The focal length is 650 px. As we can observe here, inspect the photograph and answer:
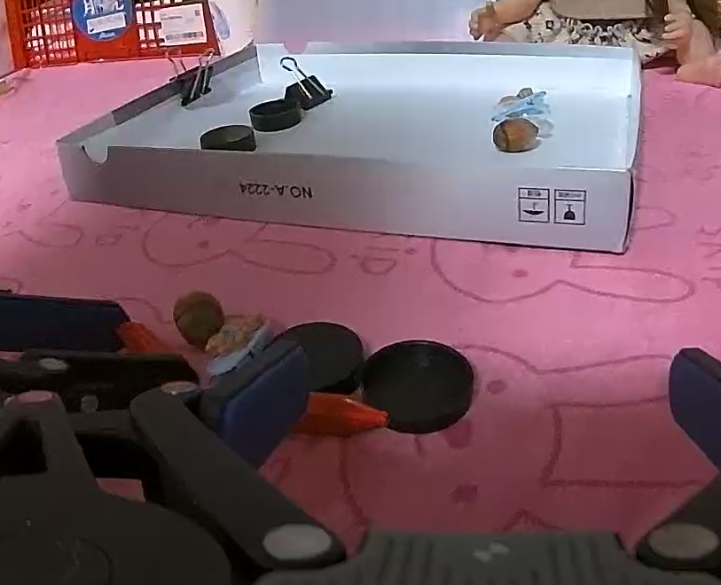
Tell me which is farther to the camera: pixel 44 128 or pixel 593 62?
pixel 44 128

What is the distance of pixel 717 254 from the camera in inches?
9.48

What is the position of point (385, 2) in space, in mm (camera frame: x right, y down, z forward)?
(16, -256, 549)

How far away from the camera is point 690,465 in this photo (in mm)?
158

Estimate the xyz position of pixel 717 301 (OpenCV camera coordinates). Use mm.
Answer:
(128, 6, 215)

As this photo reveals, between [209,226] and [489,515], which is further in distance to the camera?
[209,226]

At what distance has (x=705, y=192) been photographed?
28.7 cm

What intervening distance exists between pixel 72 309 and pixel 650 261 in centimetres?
21.8

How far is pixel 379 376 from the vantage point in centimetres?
20.1

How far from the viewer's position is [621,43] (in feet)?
1.605

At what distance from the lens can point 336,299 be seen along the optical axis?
0.819 feet

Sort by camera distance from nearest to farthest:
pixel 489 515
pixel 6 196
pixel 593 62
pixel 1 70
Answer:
pixel 489 515 < pixel 6 196 < pixel 593 62 < pixel 1 70

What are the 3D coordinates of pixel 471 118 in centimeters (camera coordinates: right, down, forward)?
(6.7, -10.8, 39.5)

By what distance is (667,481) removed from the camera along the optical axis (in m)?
0.156

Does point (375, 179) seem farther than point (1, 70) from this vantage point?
No

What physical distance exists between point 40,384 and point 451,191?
0.567 ft

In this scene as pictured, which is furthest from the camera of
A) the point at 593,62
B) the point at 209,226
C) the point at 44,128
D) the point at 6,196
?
the point at 44,128

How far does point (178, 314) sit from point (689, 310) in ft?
0.590

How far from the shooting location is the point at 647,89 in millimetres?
429

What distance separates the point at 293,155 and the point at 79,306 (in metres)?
0.114

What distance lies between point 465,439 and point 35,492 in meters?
0.134

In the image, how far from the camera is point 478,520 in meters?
0.158
